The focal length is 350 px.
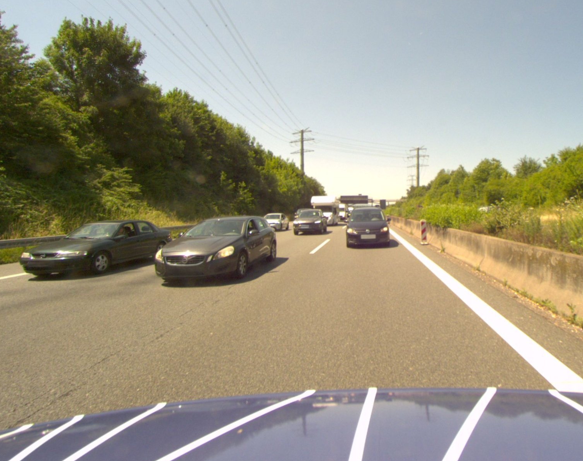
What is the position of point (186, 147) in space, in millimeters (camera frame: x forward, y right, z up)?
(45370, -11697, 9946)

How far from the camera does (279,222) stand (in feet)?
93.9

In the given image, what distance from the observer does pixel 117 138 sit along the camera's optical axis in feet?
113

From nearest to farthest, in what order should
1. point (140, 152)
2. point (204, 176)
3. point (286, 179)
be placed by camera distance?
point (140, 152) → point (204, 176) → point (286, 179)

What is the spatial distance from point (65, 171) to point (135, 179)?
7801mm

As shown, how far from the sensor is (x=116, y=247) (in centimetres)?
1135

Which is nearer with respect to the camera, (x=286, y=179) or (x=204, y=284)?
(x=204, y=284)

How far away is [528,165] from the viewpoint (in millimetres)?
62094

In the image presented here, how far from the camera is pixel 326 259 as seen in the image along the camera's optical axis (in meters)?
11.9

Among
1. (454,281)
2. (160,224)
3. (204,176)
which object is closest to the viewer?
(454,281)

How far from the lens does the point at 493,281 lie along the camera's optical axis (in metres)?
6.47

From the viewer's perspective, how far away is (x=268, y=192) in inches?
2361

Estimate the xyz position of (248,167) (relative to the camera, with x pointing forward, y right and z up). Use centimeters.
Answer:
(5501, -569, 948)

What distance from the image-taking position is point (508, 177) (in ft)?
209

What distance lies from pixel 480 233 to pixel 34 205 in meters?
22.3

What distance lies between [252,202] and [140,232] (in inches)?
1582

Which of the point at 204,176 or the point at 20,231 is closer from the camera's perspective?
the point at 20,231

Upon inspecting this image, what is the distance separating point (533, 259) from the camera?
5.08m

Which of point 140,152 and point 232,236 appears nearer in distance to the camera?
point 232,236

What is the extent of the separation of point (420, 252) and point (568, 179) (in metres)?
38.8

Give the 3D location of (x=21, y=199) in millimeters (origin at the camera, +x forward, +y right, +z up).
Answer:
(21232, -12949, 1650)

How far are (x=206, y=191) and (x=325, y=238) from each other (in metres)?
25.7

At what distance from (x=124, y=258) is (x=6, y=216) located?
1094cm
